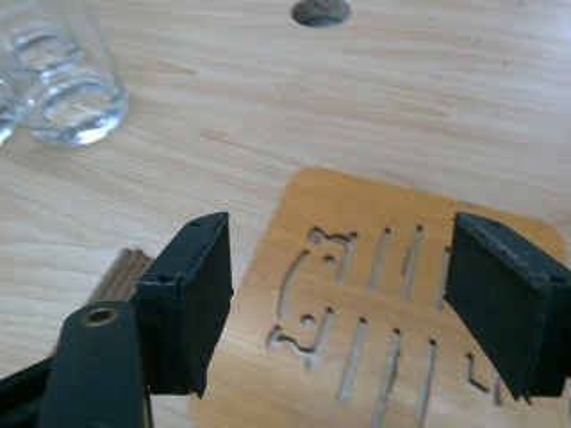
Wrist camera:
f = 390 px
[request] Along the viewing direction, how far away is point 361,72, in m?
[reply] 0.268
[request] Depth difference? point 334,22 vs. point 231,197. In m, please.
[reply] 0.093
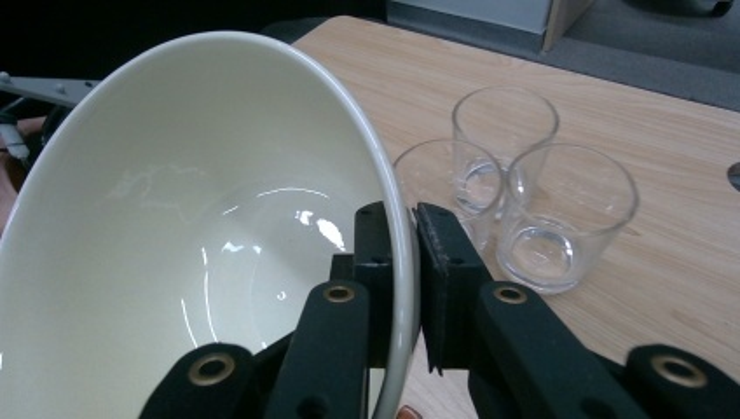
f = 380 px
[request] Along the viewing direction, how far away is point 721,95, in m?
[reply] 1.171
